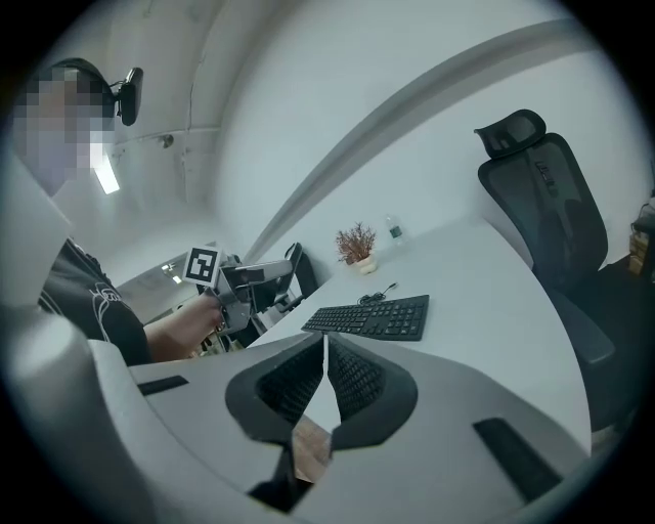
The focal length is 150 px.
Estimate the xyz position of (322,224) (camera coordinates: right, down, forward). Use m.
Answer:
(-0.039, -0.307, 1.309)

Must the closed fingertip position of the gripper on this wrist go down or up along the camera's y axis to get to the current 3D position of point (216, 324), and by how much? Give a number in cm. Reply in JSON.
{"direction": "down", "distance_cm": 6.4}

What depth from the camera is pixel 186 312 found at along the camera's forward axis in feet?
0.672

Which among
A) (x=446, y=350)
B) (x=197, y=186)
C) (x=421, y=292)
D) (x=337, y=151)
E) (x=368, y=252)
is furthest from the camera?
(x=197, y=186)

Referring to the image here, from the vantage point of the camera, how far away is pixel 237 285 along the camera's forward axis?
238 millimetres

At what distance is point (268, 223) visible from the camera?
5.039ft

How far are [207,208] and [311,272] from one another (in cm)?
268.7

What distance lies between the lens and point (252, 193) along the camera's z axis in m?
1.503

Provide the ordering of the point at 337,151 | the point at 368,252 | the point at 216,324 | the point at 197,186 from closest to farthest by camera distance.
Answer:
the point at 216,324 < the point at 368,252 < the point at 337,151 < the point at 197,186

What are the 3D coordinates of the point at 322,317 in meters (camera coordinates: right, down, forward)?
(-0.017, 0.213, 0.554)

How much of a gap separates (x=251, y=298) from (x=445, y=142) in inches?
42.11

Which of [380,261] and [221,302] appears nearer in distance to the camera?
[221,302]

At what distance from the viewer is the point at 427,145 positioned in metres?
0.638

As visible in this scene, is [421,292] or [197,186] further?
[197,186]

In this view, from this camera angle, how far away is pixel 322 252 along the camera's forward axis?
1.445 meters

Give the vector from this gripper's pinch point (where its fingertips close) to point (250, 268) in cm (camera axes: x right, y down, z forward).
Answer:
(-12.2, -3.9, 13.7)

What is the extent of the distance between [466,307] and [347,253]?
604 mm

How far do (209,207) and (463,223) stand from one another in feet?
12.011

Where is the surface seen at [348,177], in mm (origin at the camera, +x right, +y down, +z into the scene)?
(145, -574, 994)

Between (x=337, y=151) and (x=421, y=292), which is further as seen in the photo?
(x=337, y=151)

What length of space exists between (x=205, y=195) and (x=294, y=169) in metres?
2.675

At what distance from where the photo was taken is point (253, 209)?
161.0 cm

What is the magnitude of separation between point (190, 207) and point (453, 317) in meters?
3.671

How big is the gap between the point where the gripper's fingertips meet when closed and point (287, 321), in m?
0.738

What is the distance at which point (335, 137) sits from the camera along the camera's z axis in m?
0.775

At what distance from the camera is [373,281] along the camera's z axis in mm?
661

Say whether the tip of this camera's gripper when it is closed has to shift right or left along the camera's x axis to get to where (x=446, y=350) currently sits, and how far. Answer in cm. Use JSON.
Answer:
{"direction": "right", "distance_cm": 20.4}
